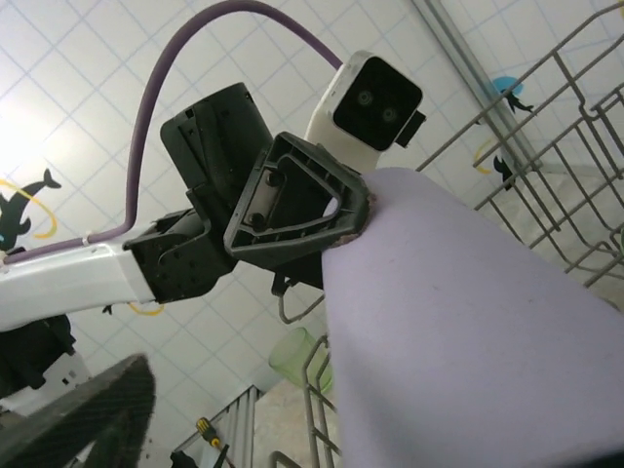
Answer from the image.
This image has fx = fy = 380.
Input: Distance of the spot at pixel 470,330 from the lens?
[A] 79 millimetres
[B] 131 millimetres
Output: A
Input: depth of the spot at pixel 289,440
[A] 593 millimetres
[B] 1261 millimetres
Output: A
Input: I'd like the distance from the camera to the spot at pixel 77,279.
[A] 157 millimetres
[B] 79 millimetres
[C] 313 millimetres
[D] 40 millimetres
Output: C
Input: Say the depth of the spot at pixel 253,96.
[A] 686 millimetres
[B] 314 millimetres
Output: A
Input: distance from camera to the spot at pixel 287,219?
[A] 116 millimetres
[B] 45 millimetres
[C] 187 millimetres
[D] 72 millimetres
Output: C
Input: What's the depth to the spot at pixel 384,67?
[A] 202 millimetres
[B] 350 millimetres
[C] 116 millimetres
[D] 607 millimetres
Output: A
